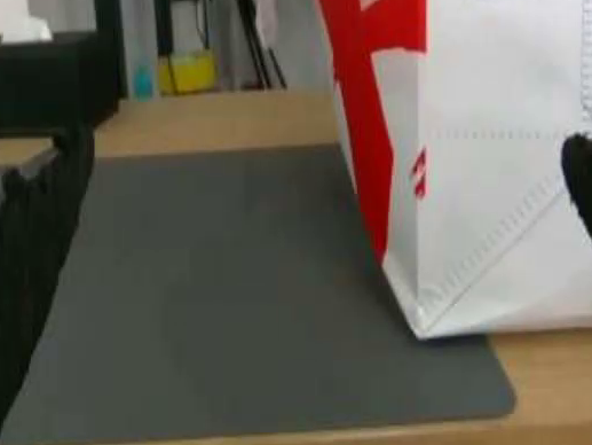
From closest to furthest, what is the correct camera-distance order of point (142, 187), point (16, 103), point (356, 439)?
point (356, 439)
point (142, 187)
point (16, 103)

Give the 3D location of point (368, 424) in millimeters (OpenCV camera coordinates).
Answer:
(37, 77, 295)

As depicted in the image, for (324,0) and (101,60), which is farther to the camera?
(101,60)

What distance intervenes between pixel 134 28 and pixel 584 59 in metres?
1.020

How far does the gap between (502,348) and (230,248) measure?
0.689 ft

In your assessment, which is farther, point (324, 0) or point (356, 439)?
point (324, 0)

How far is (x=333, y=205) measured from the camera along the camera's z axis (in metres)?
0.503

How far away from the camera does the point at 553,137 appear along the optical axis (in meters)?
0.304

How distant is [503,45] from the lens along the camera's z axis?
29.4 centimetres

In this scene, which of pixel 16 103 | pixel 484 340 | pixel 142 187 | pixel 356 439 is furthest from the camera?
pixel 16 103

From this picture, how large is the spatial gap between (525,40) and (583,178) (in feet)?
0.671

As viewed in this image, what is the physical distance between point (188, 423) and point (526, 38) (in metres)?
0.235

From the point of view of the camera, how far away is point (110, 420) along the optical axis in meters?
0.303

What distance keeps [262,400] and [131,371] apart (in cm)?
8.3

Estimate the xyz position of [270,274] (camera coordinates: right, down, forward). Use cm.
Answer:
(-1.9, 2.8, 41.3)

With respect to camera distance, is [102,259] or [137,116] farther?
[137,116]

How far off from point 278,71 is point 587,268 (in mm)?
2386

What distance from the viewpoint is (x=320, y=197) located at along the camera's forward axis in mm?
518

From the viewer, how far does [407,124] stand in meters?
0.312

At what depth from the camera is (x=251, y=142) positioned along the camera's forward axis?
2.157 ft

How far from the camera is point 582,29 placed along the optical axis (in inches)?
11.48

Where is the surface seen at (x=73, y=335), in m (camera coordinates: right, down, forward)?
(-0.145, 0.055, 0.363)

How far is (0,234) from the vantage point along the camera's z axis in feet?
0.276
